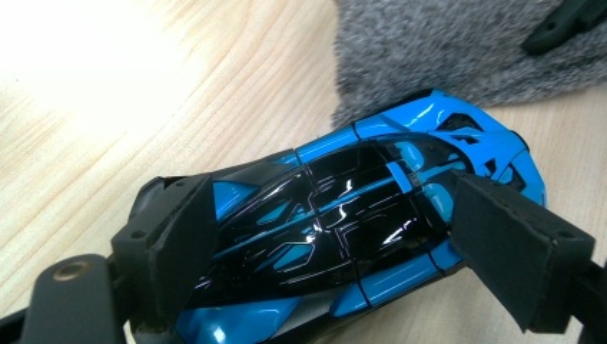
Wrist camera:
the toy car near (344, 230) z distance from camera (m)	0.086
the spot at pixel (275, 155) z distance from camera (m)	0.104
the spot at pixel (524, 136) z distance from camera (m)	0.143
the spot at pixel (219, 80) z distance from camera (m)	0.168
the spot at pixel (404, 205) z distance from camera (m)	0.088
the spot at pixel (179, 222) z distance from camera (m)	0.068
